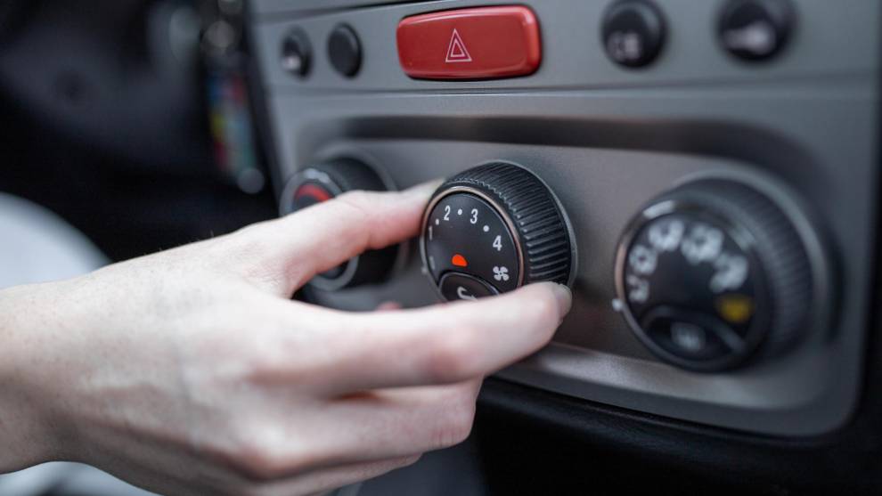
The camera's distance to the black dial at [714, 275] comes out to 32 centimetres.
When the point at [387, 49] and the point at [357, 324] are compared by distance to the camera, the closer is the point at [357, 324].
From the viewpoint of this photo, the red hazard button at [470, 44] is 38 centimetres away.
The point at [469, 352] lies at roughly 33 centimetres from the camera.
